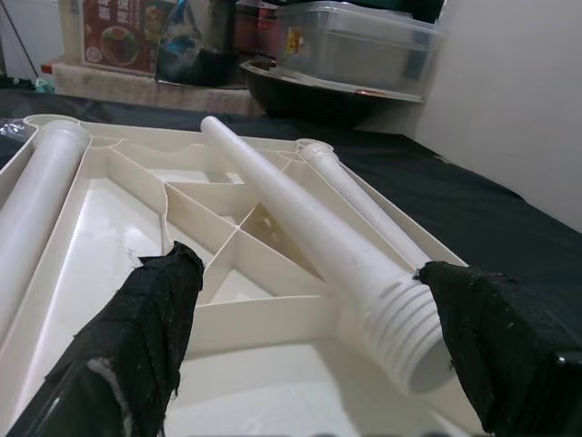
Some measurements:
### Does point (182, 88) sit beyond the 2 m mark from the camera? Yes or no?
no

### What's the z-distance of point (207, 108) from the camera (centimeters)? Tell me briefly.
The z-distance from the camera to point (207, 108) is 104.9 cm.

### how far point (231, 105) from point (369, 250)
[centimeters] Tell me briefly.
The distance separating point (231, 105) and point (369, 250) is roughly 93.8 cm.

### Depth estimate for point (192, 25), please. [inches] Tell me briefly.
Point (192, 25) lies at roughly 38.3 in from the camera.

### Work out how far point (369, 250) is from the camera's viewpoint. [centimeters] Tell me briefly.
The camera is separated from point (369, 250) by 21.9 cm.

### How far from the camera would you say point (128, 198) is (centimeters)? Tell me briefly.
The camera sees point (128, 198) at a depth of 33.4 cm.

